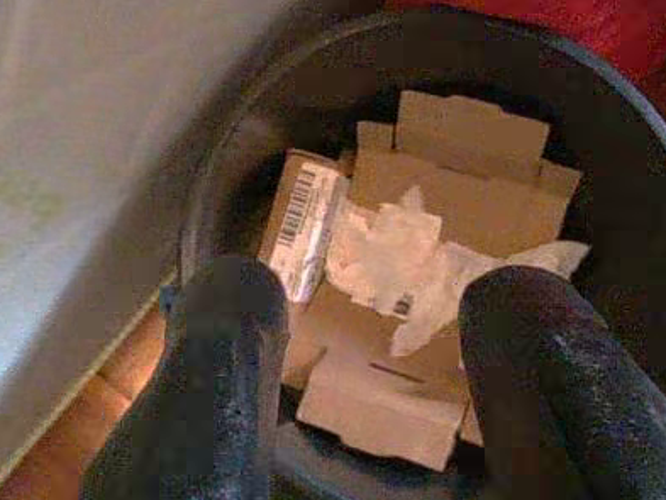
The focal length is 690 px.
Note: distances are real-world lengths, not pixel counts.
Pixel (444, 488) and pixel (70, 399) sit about 30.8 centimeters from each other.
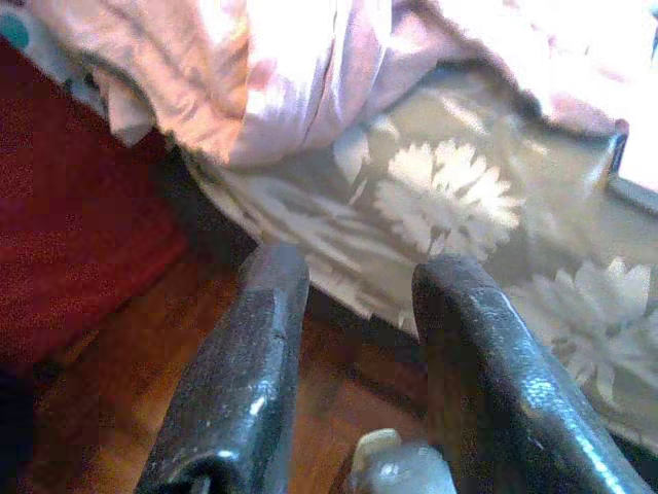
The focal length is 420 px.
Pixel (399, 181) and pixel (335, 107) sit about 6.5 centimeters from each other.
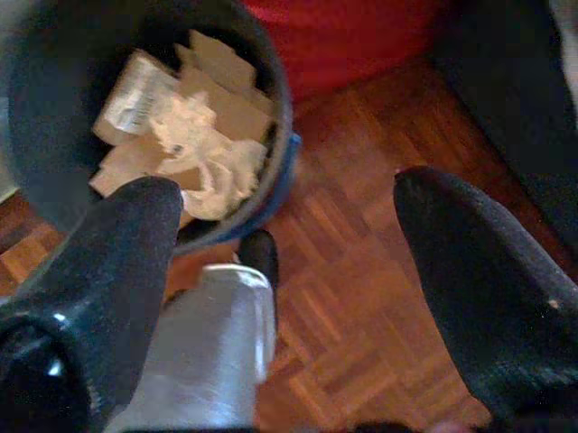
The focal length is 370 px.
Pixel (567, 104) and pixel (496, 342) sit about 45.5 centimeters from each other.
